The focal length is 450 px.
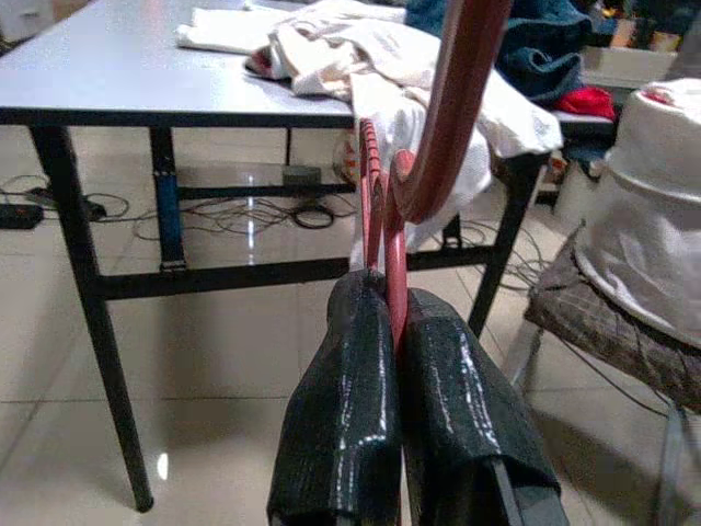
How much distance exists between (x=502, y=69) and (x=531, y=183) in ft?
0.614

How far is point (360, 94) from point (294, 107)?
8.2 cm

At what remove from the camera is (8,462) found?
2.768ft

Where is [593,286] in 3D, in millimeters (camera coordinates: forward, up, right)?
(817, -41, 441)

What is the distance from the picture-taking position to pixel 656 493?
0.962 m

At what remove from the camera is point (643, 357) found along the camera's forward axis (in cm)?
72.5

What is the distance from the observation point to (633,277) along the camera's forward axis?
73.4cm

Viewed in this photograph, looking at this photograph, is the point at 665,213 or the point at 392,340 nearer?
the point at 392,340

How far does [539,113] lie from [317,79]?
28.5 centimetres

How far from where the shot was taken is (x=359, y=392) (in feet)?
0.200

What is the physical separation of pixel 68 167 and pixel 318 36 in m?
0.348

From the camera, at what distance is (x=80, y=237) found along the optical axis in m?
0.542

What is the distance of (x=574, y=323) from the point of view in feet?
2.556

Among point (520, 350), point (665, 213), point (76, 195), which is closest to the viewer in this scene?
point (76, 195)

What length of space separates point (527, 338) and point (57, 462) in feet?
3.095

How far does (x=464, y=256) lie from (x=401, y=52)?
13.41 inches

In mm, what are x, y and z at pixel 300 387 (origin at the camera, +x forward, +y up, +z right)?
(67, -19, -8)

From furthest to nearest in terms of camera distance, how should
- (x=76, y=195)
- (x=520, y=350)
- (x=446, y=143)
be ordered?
(x=520, y=350), (x=76, y=195), (x=446, y=143)

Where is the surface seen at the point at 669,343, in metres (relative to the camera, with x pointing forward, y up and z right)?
(0.709, -0.127, 0.507)

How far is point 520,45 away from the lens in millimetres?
596

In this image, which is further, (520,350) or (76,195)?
(520,350)

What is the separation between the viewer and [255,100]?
48.4 centimetres

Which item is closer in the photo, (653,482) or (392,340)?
(392,340)
